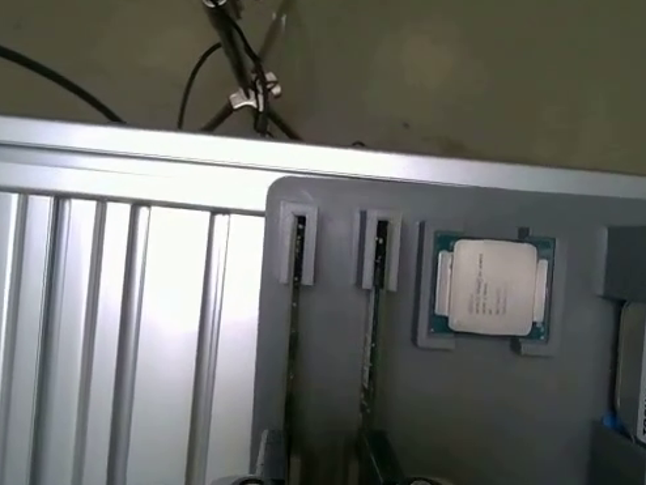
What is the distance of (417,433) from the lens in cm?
24.5

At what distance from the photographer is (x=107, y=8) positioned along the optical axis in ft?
3.528

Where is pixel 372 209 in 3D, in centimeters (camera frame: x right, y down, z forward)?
(2.1, -1.4, 22.5)

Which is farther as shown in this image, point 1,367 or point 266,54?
point 266,54

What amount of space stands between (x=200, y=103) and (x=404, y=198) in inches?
36.29

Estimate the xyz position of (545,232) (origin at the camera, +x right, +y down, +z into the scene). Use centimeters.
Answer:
(10.3, -0.5, 24.7)

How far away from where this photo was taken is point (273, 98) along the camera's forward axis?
738mm

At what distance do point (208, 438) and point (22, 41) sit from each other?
1138mm

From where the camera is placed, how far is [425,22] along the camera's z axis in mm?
1122

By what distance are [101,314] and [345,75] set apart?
95.8 centimetres

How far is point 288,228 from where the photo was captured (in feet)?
0.721

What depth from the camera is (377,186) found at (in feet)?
0.805

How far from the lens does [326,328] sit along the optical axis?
0.797ft

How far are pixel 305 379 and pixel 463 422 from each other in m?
0.078

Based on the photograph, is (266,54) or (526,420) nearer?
(526,420)

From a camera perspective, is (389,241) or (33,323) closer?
(389,241)

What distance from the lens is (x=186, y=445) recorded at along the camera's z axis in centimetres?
24.8

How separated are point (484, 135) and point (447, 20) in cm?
25.9

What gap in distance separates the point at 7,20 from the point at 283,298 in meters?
1.173

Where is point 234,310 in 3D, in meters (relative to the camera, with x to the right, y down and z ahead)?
(-0.044, 0.033, 0.250)

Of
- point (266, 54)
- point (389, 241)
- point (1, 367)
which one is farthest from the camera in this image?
point (266, 54)

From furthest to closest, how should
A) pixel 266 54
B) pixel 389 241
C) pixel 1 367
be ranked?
pixel 266 54
pixel 1 367
pixel 389 241

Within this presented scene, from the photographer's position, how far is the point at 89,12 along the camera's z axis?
1073 millimetres
